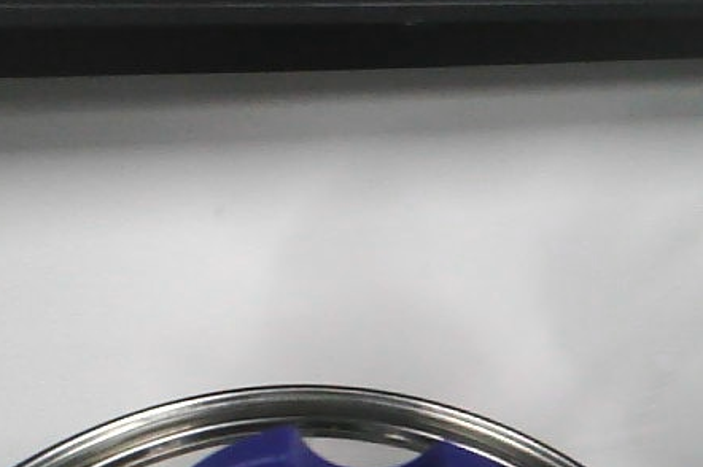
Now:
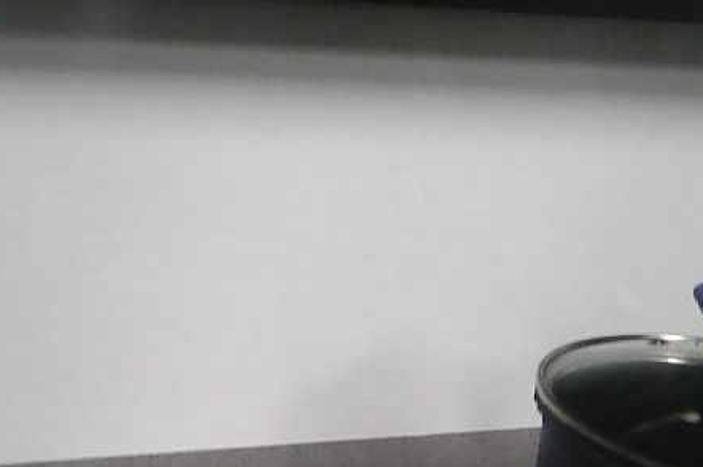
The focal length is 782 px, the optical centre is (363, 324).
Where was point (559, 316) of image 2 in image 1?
[592, 390]
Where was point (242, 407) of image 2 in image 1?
out of view
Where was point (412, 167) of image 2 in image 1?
[416, 242]
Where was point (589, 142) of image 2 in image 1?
[646, 189]
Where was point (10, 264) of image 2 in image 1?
out of view
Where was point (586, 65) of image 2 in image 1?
[650, 94]
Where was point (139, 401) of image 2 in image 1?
out of view
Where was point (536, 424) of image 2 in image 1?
out of view
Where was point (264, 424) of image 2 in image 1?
out of view
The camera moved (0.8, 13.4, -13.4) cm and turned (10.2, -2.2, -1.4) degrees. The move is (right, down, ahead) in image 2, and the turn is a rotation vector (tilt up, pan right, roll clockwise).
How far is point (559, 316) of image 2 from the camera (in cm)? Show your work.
Match in image 1: (592, 390)
Lens distortion: small
Without the rotation = (592, 390) rotated by (-10.2, 2.2, 1.4) degrees = (630, 542)
Disparity in y = 542 - 316 = 226 px
Pixels from centre = 542 - 324 = 218 px
Depth = (focal length · move down - pixels from centre · move ahead) / disparity = (782 · 13.4 - 218 · (-13.4)) / 226 = (10478.8 - (-2921.2)) / 226 = 13400 / 226 = 59.3 cm
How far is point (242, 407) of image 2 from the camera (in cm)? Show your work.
Match in image 1: out of view, so can't triangulate
Depth ≈ 55.6 cm
